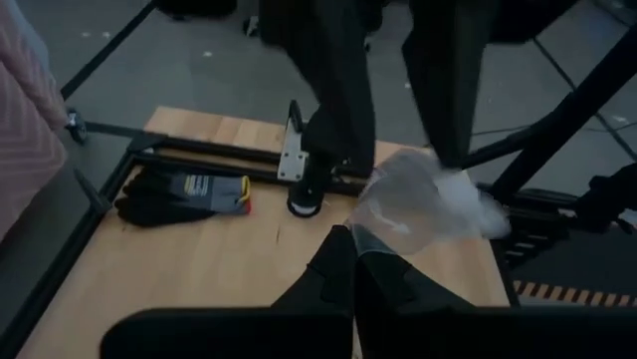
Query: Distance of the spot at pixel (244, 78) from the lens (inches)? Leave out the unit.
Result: 84.9
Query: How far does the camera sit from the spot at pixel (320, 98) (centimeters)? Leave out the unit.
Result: 12.0
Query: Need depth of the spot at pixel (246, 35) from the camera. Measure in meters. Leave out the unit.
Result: 2.535
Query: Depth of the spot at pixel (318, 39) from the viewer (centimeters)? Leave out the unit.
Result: 10.8
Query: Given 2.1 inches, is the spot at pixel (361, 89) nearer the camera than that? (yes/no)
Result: no
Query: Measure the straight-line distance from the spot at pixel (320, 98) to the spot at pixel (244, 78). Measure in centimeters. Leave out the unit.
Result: 220.4
